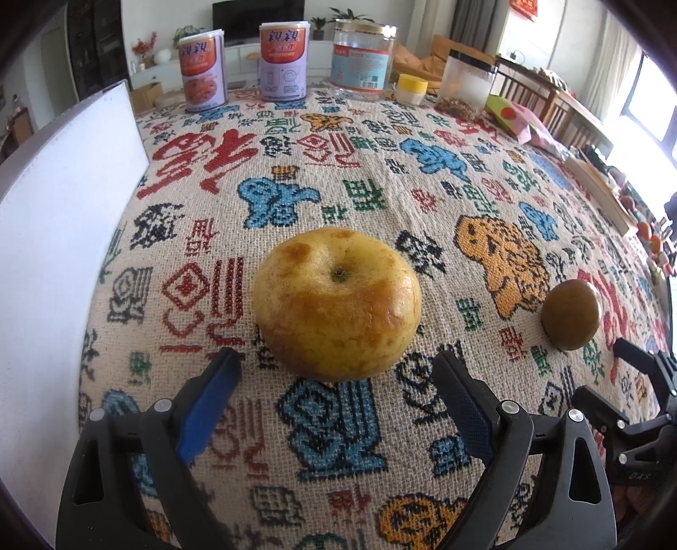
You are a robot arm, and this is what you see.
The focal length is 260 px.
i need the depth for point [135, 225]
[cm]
15.5 centimeters
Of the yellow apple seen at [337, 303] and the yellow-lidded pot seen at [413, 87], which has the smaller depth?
The yellow apple
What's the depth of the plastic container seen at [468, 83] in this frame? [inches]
11.3 inches
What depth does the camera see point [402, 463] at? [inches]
3.7 inches
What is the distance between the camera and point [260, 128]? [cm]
24.0 centimeters
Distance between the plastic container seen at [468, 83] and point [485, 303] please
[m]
0.377 meters
